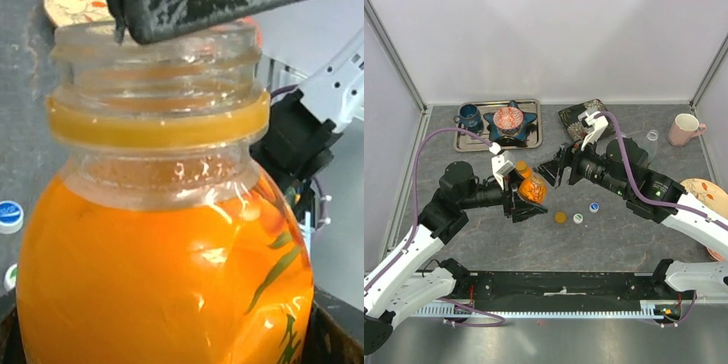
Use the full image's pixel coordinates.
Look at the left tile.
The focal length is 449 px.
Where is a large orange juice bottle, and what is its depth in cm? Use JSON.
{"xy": [157, 275], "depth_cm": 7.5}
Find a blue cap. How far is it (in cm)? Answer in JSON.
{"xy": [8, 216], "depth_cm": 43.8}
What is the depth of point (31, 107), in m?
0.54
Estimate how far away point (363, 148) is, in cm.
73.9
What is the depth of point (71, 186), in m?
0.09
